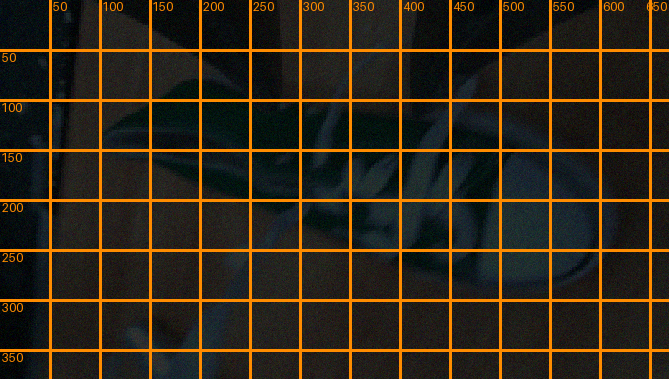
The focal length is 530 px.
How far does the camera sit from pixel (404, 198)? Estimated at 25.4 cm.
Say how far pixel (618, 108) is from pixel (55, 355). Around 47.2 cm.
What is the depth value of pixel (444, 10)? It's roughly 9.6 cm from the lens.
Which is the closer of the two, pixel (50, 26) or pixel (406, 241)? Pixel (406, 241), I think.
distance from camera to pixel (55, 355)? It's 46.2 cm away.
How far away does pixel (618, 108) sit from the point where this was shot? I'd say 25.7 cm.
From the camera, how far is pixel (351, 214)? About 26.4 cm.
